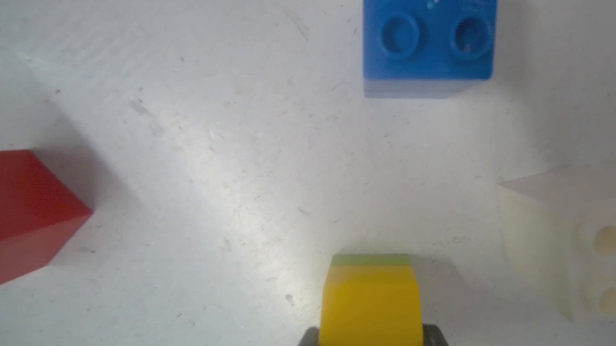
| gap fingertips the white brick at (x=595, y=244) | 72 mm |
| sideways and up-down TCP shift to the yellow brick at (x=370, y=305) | right 3 mm; up 16 mm |
